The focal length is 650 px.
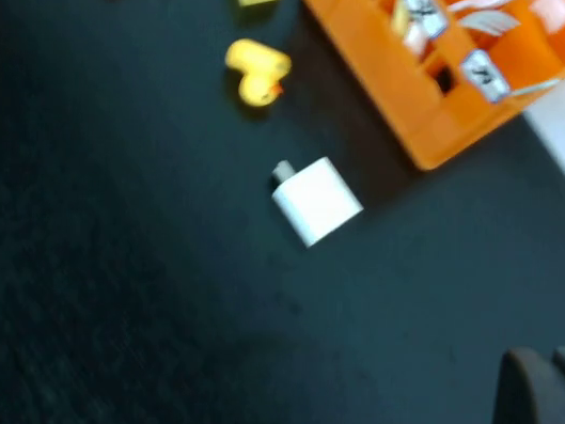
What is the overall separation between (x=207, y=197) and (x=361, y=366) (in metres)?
0.177

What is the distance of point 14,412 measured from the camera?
1.385 feet

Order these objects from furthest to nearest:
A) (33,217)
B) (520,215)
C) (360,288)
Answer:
(520,215)
(360,288)
(33,217)

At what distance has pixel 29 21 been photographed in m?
0.502

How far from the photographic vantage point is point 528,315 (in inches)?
21.84

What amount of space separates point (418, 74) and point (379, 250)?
0.144m

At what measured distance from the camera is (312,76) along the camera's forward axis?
1.837ft

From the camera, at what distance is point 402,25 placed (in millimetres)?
506

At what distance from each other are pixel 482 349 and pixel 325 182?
192 mm

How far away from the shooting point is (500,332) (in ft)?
1.780

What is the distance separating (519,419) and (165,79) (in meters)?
0.459

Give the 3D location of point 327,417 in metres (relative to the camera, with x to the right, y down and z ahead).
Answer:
(0.033, 0.152, 0.480)

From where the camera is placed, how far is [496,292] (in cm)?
55.2

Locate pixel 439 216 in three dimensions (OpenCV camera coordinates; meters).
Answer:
(0.135, 0.004, 0.557)

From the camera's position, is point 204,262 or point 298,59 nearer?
point 204,262

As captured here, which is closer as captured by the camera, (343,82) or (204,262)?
(204,262)

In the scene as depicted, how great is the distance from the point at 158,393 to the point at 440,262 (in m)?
0.253

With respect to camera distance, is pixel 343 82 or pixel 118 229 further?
pixel 343 82

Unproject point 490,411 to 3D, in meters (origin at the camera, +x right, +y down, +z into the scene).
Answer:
(0.167, 0.161, 0.520)

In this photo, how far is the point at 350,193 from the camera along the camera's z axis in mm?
539

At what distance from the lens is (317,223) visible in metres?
0.495

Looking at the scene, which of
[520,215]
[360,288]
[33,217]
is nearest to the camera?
[33,217]

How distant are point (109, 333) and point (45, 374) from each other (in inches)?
1.88
